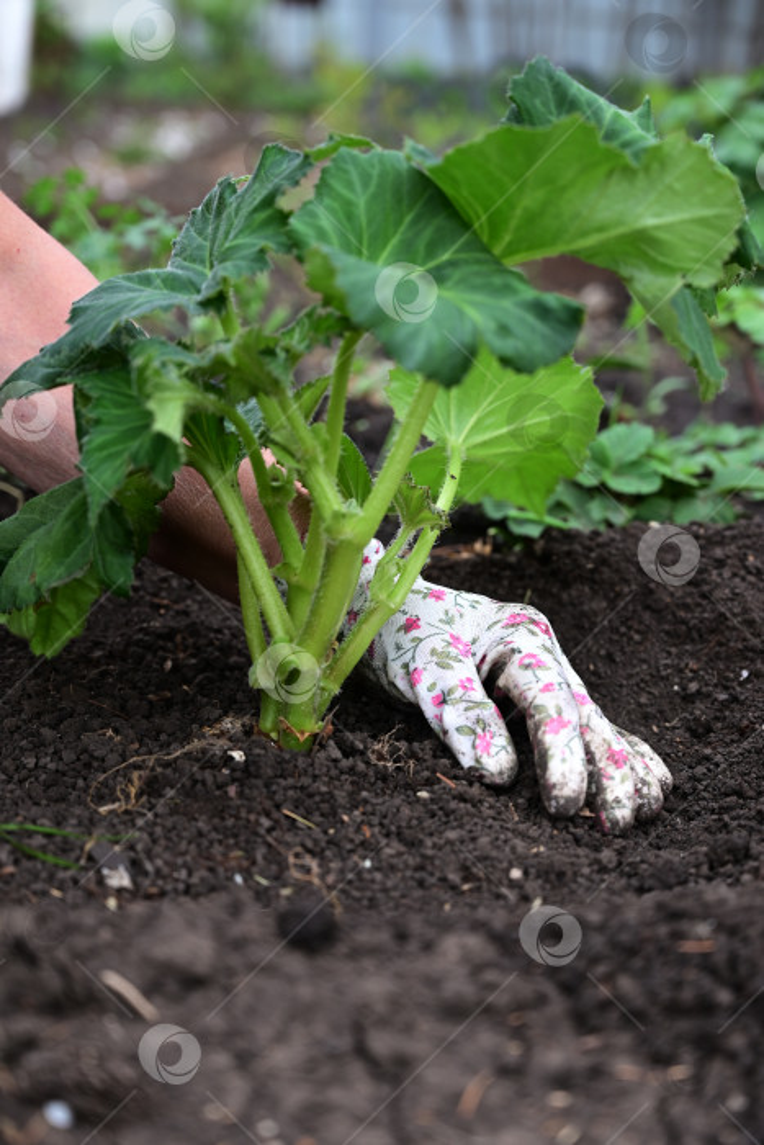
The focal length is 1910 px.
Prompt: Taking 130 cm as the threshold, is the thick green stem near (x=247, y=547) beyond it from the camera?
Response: no

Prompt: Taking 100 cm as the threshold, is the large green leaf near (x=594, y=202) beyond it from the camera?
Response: no

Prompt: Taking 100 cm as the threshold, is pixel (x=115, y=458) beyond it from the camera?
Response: no

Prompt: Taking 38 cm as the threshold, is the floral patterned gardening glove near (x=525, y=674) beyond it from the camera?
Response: yes

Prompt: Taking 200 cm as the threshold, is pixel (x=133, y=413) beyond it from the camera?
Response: no

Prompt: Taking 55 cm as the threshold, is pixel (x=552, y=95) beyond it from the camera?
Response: yes

